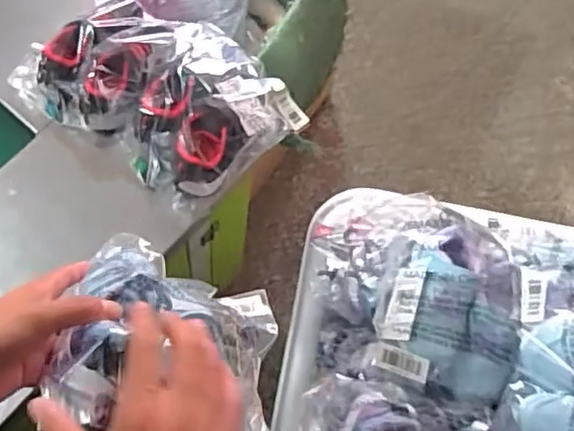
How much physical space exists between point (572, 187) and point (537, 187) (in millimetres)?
86

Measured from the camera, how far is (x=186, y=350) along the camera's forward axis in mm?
406

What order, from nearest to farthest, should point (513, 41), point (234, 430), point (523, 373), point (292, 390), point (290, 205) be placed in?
point (234, 430), point (523, 373), point (292, 390), point (290, 205), point (513, 41)

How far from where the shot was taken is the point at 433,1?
1.86 meters

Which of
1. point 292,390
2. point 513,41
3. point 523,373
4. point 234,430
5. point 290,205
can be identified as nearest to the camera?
point 234,430

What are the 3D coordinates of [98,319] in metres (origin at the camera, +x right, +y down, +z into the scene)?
(-0.142, 0.076, 0.448)

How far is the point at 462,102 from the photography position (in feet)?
5.58

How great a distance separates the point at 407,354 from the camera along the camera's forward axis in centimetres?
63.6

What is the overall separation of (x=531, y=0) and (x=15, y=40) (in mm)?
1541

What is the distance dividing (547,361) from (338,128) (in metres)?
1.10

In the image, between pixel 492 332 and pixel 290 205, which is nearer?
pixel 492 332

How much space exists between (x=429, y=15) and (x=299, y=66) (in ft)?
2.99

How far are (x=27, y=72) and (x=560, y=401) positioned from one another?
739 mm

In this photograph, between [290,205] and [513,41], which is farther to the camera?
[513,41]

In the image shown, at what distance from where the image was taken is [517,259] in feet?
2.28

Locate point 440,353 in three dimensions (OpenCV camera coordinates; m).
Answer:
(0.146, 0.132, 0.633)

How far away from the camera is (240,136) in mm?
734

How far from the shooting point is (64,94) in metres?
0.76

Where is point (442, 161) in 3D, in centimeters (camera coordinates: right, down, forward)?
(38.9, -14.4, 160.5)

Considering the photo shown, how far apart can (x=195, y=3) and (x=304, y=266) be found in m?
0.72

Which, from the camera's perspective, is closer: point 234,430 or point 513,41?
point 234,430

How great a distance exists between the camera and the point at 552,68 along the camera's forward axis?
5.850 feet

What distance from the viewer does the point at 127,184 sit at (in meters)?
0.78
